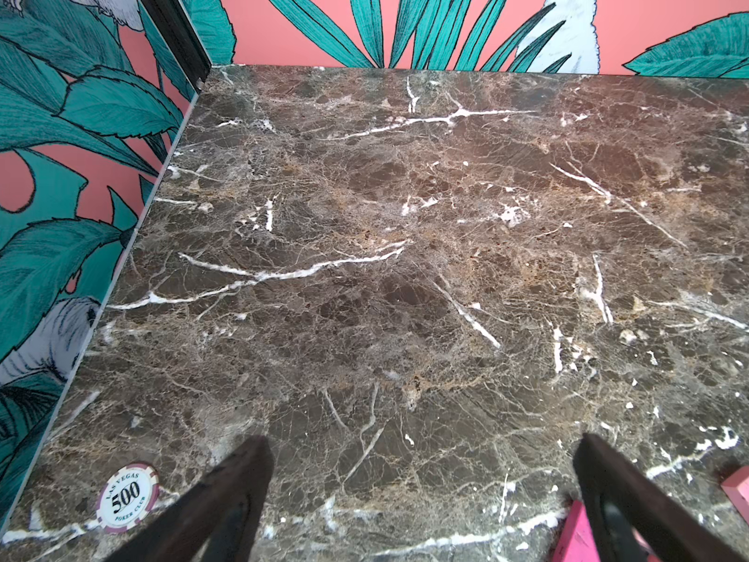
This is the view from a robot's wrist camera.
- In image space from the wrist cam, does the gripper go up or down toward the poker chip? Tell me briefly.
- Down, toward the poker chip.
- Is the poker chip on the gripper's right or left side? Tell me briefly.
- Left, that's it.
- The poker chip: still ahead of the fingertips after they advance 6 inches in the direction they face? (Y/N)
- N.
